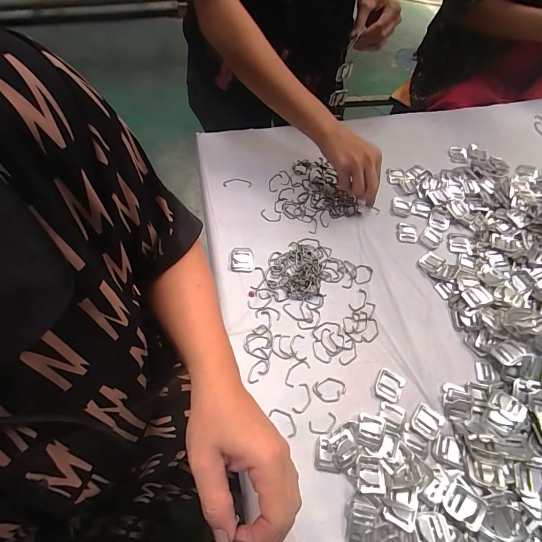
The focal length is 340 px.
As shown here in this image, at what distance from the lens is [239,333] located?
43.4 cm

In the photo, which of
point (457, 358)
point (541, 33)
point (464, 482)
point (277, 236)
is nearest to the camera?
point (464, 482)

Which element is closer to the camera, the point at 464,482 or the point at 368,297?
the point at 464,482

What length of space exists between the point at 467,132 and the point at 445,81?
505mm

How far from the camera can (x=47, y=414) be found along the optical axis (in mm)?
224

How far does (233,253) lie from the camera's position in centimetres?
49.2

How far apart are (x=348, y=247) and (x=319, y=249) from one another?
0.044 meters

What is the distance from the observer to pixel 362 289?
0.478 m

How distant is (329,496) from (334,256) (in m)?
0.298

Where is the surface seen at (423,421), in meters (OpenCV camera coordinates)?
(0.177, 0.174, 0.392)

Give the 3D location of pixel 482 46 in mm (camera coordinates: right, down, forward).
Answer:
(534, -567, 855)

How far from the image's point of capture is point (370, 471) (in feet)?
1.180

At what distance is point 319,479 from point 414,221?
0.398 m

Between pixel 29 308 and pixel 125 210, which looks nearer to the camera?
pixel 29 308

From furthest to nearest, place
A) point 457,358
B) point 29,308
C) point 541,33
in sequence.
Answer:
point 541,33 → point 457,358 → point 29,308

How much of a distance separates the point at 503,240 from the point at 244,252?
15.61 inches

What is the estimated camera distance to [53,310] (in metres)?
0.202

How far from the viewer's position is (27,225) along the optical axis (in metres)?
0.185

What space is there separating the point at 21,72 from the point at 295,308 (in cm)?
36.0

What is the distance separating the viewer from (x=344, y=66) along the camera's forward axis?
60.0 centimetres

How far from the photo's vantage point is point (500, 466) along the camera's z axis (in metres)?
0.356

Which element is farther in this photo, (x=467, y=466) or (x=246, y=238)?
(x=246, y=238)

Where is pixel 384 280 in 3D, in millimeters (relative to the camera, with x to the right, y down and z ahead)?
(163, 14, 487)
